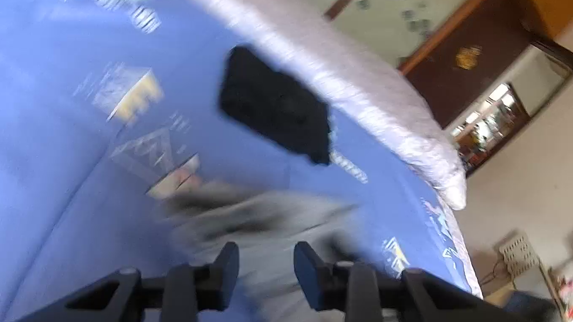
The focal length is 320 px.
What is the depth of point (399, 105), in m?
1.117
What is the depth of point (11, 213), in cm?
19.5
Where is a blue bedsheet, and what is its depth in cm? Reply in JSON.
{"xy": [43, 205], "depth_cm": 22.2}
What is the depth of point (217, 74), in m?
0.577
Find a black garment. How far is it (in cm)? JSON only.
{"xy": [262, 98], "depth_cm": 50.9}
